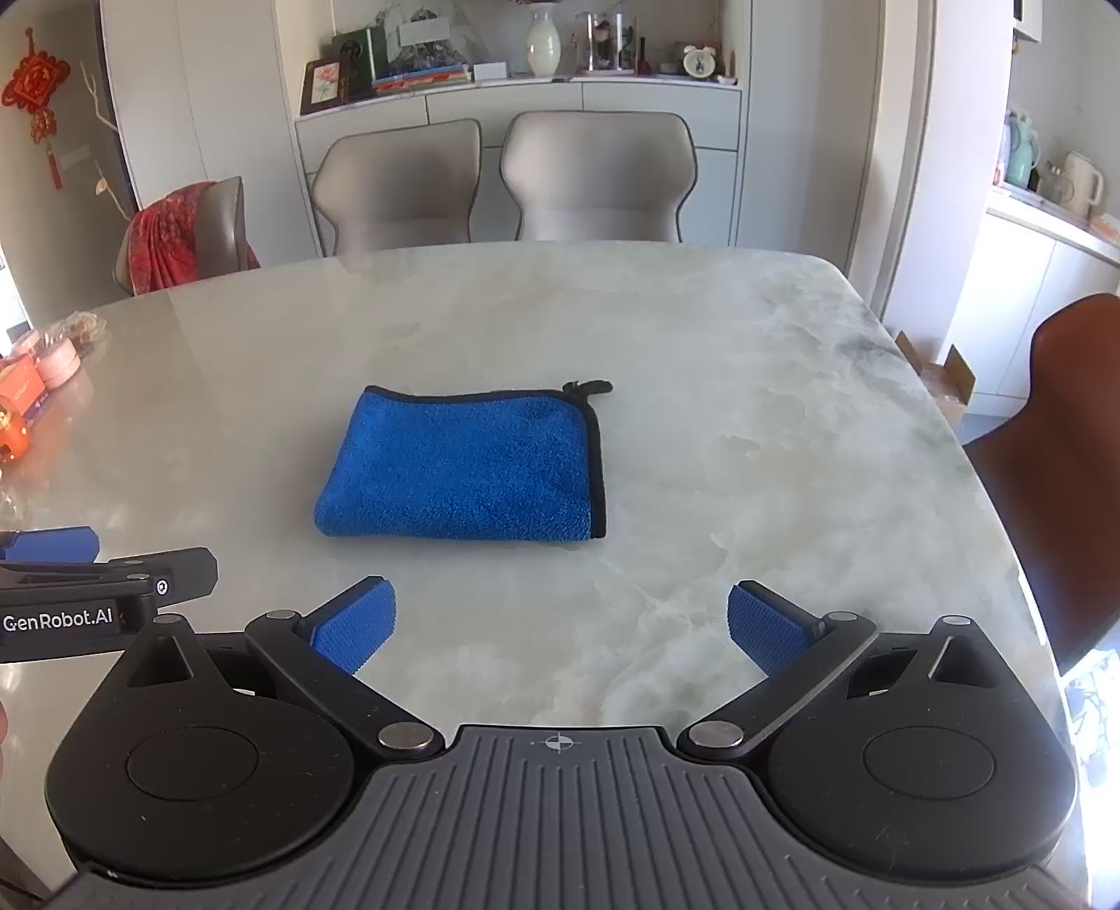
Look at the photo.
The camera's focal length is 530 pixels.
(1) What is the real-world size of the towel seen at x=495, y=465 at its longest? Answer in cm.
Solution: In the real world, the longest dimension of the towel seen at x=495, y=465 is about 18.6 cm.
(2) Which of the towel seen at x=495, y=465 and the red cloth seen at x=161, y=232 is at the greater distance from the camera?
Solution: Comparing the towel seen at x=495, y=465 with the red cloth seen at x=161, y=232, the object at greater depth is the red cloth.
